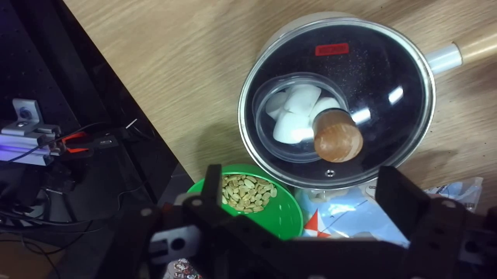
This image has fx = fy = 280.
- Where, right or left, would the wooden knob at (x=337, y=140) be in a top-bottom flipped copy of the picture?
- Right.
- Suppose the picture is shown in a mirror. Does the wooden knob at (x=337, y=140) then appear on the left?
- Yes.
